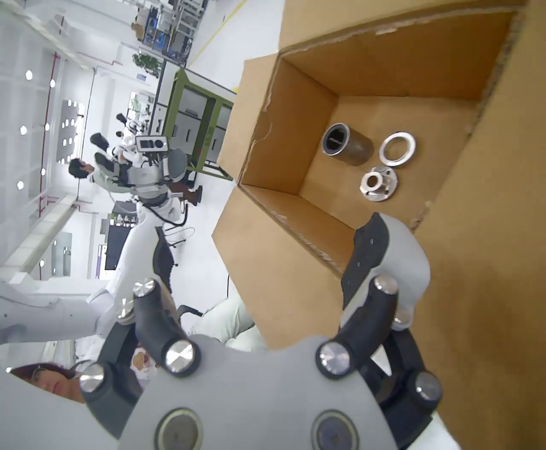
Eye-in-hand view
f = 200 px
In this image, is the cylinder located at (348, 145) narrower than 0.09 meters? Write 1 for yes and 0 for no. 1
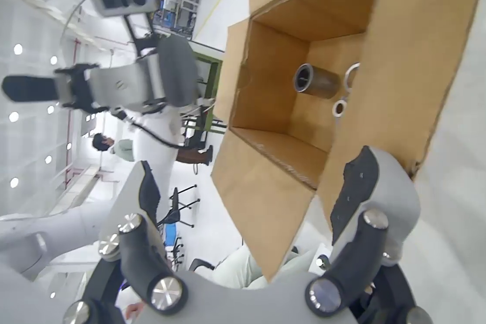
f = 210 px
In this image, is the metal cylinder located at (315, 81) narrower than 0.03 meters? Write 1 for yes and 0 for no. 0
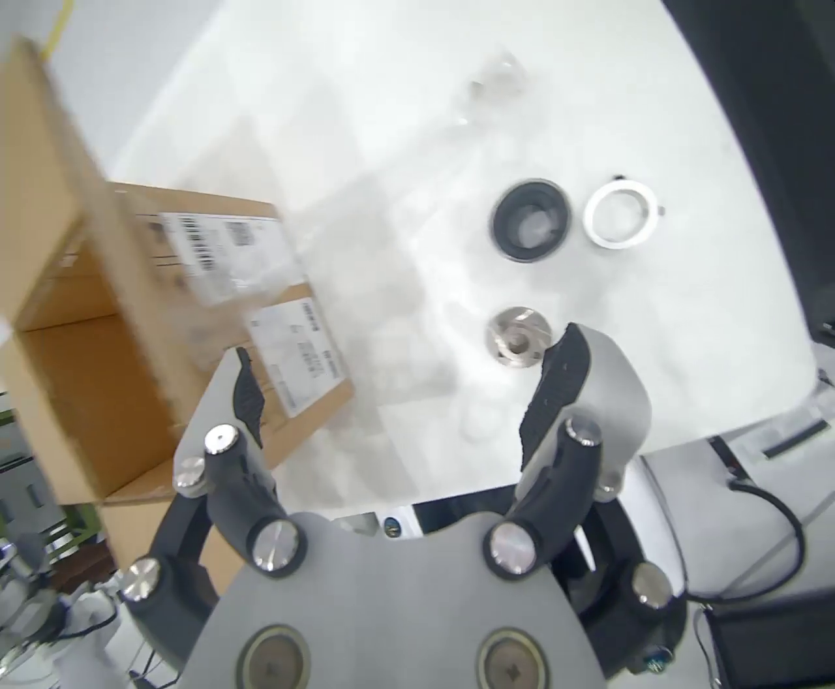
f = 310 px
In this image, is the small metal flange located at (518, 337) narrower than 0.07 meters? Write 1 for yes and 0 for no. 1
